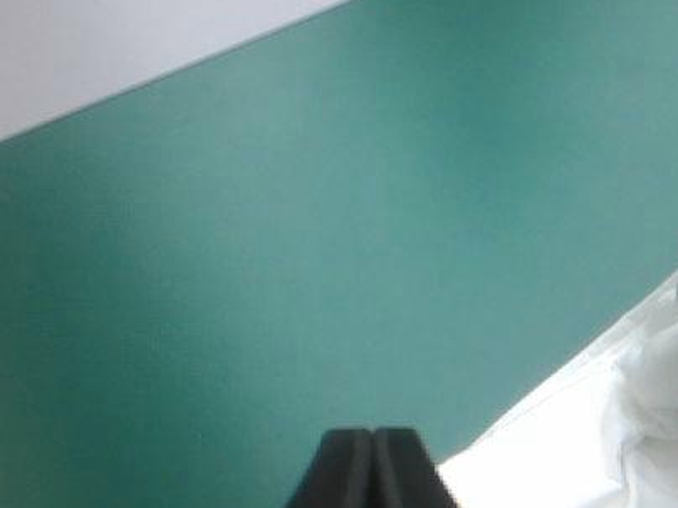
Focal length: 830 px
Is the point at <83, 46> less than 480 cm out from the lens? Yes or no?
Yes
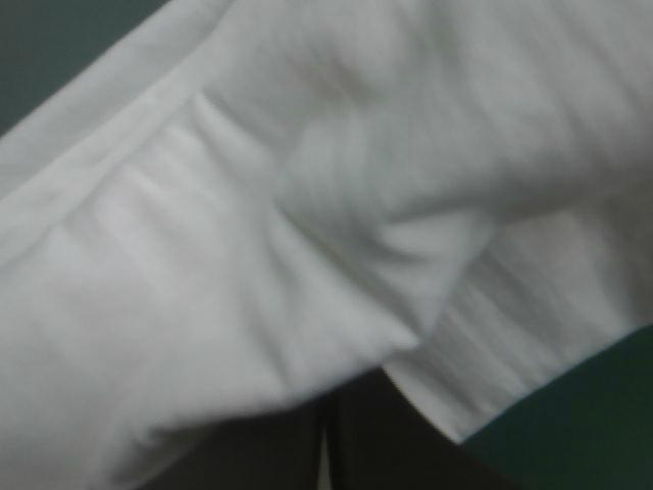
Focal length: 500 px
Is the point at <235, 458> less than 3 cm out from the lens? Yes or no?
No
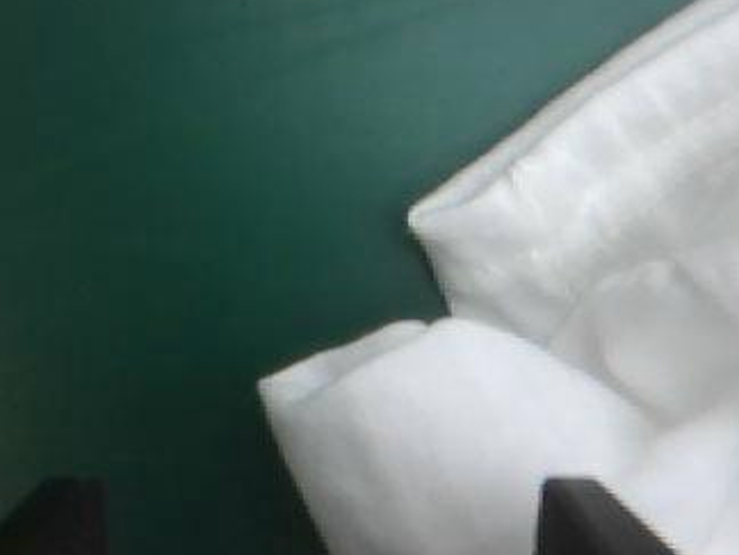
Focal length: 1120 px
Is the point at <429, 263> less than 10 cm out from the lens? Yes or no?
No
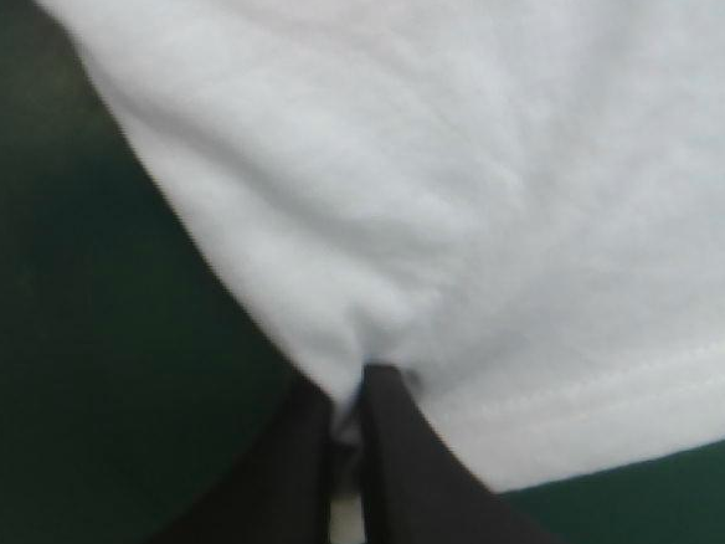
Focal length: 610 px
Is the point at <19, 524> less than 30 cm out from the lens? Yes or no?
Yes
